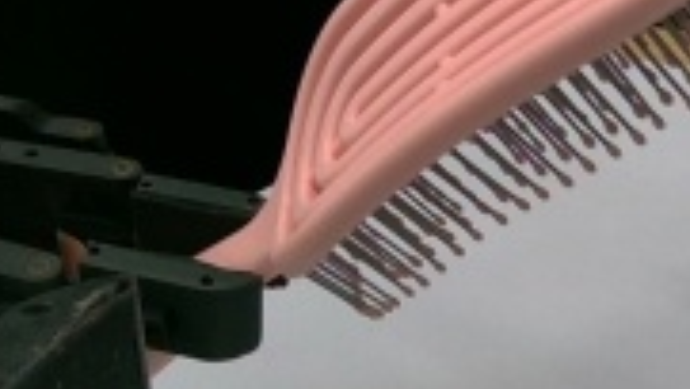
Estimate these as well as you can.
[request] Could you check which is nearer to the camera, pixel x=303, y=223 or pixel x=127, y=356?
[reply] Pixel x=127, y=356 is closest.
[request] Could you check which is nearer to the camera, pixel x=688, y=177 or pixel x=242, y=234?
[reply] Pixel x=242, y=234 is closest.
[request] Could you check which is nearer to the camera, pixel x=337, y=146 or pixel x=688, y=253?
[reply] Pixel x=337, y=146 is closest.
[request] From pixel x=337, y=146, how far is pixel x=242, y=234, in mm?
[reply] I'd say 35mm.
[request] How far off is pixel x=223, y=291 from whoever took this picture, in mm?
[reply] Around 187mm.
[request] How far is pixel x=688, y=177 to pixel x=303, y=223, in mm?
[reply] Close to 303mm.
